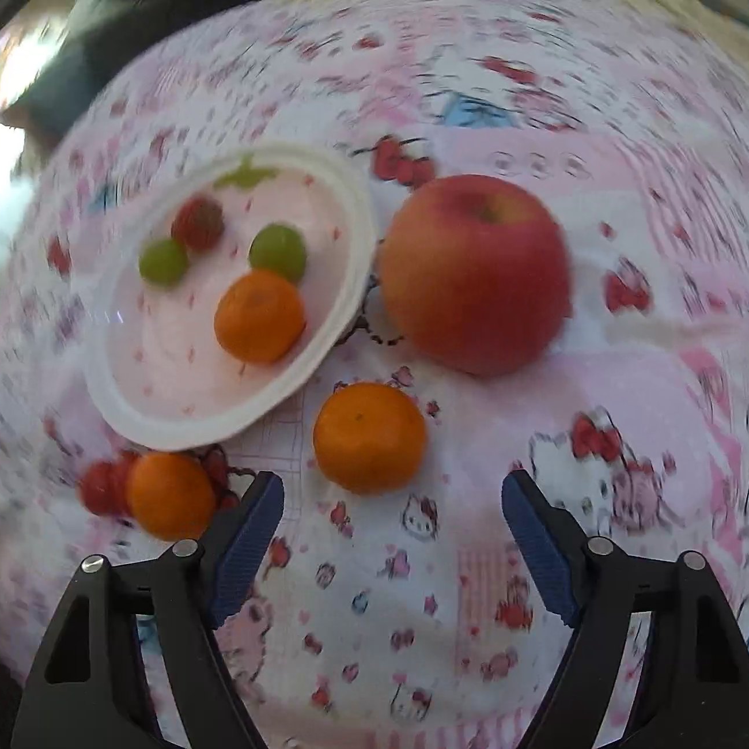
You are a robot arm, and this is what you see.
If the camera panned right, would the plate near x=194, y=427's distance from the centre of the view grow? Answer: yes
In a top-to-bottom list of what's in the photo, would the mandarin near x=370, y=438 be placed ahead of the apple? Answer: no
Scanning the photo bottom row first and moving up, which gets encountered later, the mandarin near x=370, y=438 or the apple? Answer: the apple
